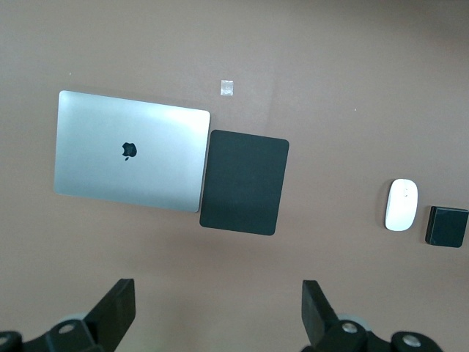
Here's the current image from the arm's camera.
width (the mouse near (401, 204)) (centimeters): 6.2
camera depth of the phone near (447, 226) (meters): 0.603
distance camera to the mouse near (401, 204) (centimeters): 58.4
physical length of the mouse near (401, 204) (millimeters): 112
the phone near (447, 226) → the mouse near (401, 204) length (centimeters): 12.0
